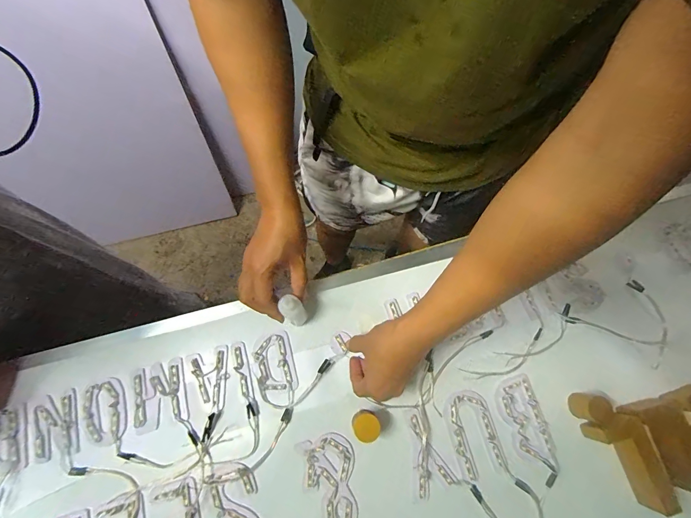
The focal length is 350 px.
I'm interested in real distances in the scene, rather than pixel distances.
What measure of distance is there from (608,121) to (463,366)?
366 mm

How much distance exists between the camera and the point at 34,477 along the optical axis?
43.3 centimetres

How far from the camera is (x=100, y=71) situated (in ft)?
3.50

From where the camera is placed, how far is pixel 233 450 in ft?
1.48

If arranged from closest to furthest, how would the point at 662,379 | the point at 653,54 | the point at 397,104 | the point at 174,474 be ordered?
the point at 653,54 < the point at 397,104 < the point at 174,474 < the point at 662,379

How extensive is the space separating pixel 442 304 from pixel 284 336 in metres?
0.25

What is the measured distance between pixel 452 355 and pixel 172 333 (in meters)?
0.41

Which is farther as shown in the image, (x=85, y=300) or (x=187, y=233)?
(x=187, y=233)

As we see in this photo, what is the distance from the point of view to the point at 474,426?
46.9 cm

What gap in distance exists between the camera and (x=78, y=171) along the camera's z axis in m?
1.01

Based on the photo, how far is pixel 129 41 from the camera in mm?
1138

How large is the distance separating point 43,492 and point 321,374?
36.9cm

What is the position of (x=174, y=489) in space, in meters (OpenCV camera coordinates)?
(-0.215, 0.289, 0.434)

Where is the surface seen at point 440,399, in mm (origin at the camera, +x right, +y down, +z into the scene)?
(132, 196, 481)

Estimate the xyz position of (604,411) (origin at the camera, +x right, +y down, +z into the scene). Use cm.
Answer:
(34.1, 20.0, 45.5)

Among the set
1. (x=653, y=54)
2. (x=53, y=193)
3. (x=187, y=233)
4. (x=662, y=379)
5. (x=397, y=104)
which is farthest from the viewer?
(x=187, y=233)

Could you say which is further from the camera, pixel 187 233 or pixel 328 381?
pixel 187 233

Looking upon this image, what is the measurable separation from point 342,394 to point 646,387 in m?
0.44

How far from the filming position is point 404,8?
0.25 metres

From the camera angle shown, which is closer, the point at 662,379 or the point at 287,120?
the point at 287,120

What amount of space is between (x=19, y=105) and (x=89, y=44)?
64.5cm

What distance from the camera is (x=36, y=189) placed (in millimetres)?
913

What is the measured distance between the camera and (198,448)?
17.62 inches
